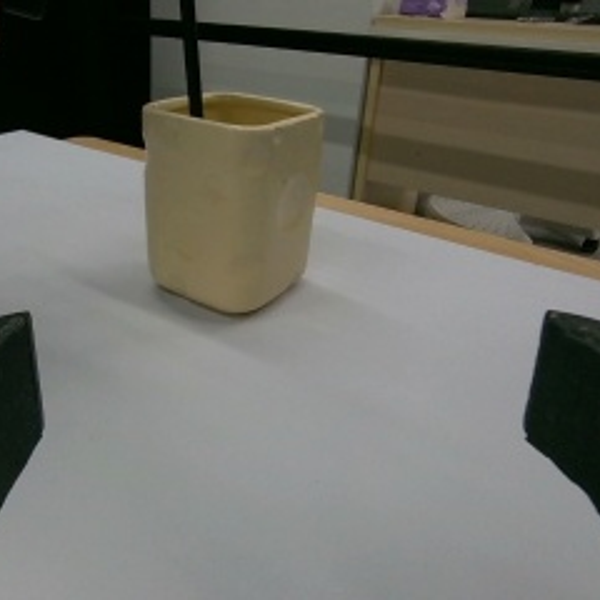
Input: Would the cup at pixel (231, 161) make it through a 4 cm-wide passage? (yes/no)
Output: No.
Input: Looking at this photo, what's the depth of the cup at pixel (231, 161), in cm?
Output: Depth: 26.5 cm.
